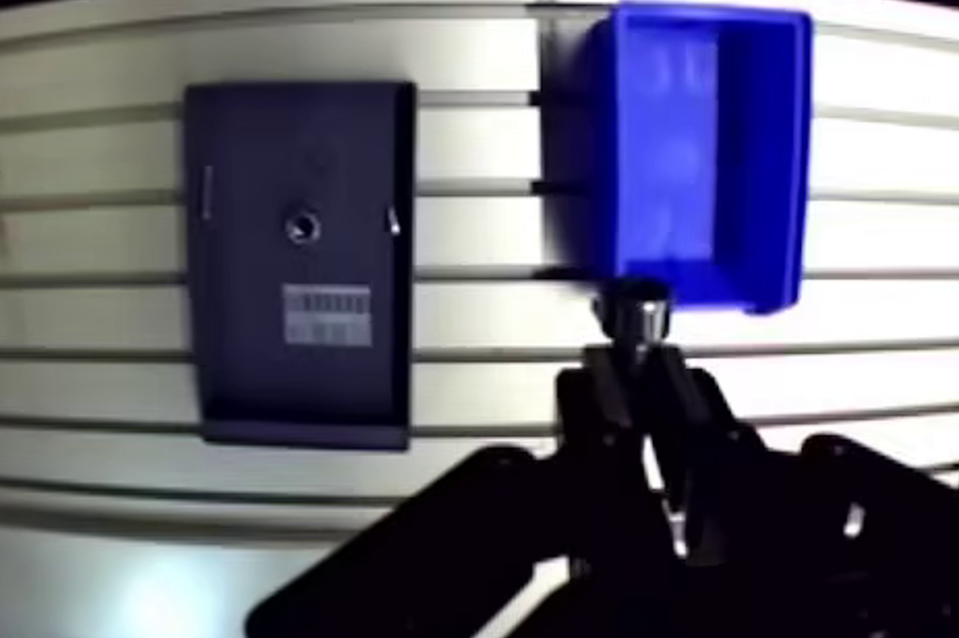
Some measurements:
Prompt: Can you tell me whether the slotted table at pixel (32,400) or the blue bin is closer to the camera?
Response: the blue bin

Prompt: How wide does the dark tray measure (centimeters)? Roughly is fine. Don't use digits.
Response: thirteen centimetres

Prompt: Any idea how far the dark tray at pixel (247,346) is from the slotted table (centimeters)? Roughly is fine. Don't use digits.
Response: seventeen centimetres

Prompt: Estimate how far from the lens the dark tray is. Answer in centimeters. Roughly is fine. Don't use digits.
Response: forty-six centimetres

